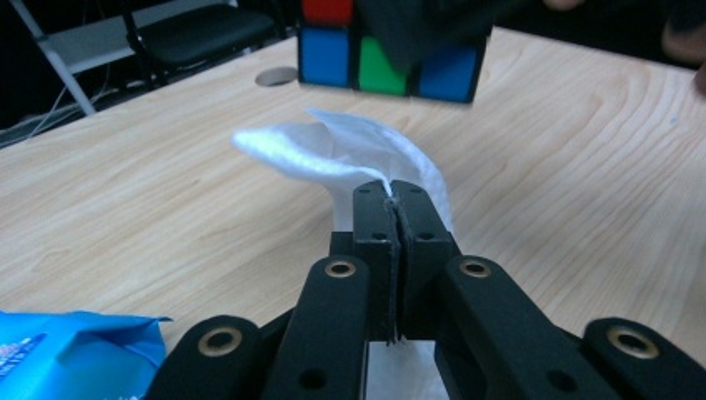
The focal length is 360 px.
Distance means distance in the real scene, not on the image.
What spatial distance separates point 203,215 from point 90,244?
0.243ft

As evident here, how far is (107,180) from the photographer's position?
0.284 m

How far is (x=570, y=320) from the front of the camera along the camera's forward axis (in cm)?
16.9

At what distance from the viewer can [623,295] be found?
0.175 meters

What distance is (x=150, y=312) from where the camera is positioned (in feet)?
0.634

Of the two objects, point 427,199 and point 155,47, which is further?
point 155,47

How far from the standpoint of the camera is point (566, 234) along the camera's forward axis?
205 mm

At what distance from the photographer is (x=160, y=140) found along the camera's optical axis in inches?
12.62

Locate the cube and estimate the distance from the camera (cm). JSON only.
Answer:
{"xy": [377, 77], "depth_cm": 11.1}

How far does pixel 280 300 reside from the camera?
19.1cm

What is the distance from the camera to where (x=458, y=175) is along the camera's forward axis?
0.250m

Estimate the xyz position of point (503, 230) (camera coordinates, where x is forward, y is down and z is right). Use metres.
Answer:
(0.211, 0.018, 0.088)

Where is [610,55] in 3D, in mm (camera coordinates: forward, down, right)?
(360, -145, 258)

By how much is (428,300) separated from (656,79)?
37.1 cm

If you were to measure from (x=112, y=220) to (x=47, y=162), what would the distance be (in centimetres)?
12.7

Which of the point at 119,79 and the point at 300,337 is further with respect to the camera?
the point at 119,79

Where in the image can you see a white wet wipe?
(350, 154)

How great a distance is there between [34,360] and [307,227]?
0.460ft
